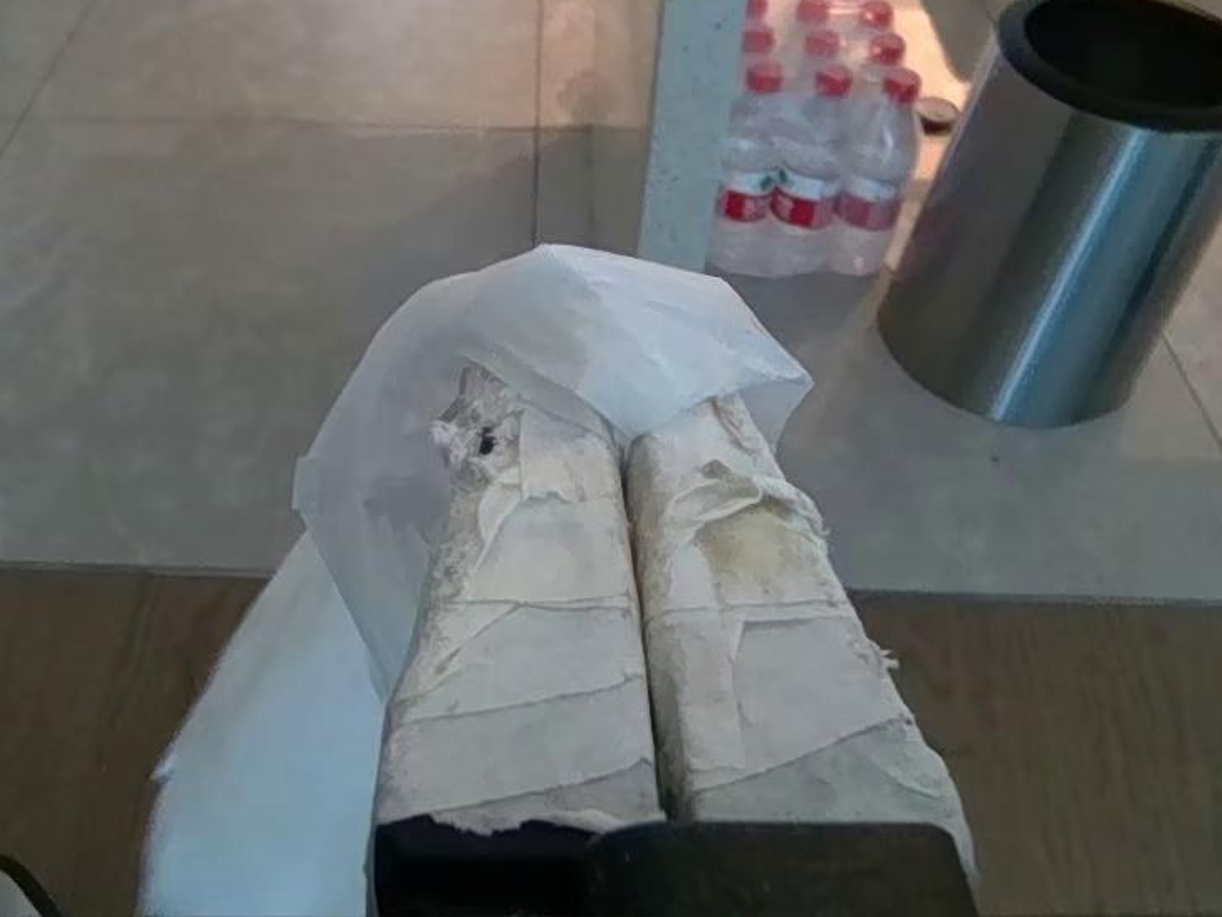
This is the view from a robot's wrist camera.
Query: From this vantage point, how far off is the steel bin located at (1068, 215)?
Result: 84.8 centimetres
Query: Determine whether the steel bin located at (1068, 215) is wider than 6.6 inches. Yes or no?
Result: yes
